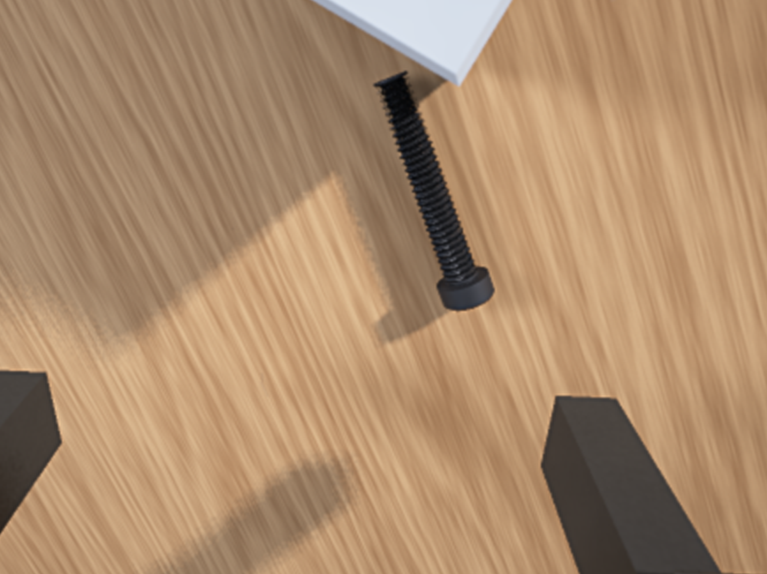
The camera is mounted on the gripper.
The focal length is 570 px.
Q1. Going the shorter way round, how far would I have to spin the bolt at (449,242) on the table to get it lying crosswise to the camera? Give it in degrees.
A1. 70

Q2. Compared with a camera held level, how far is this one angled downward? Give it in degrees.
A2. 65

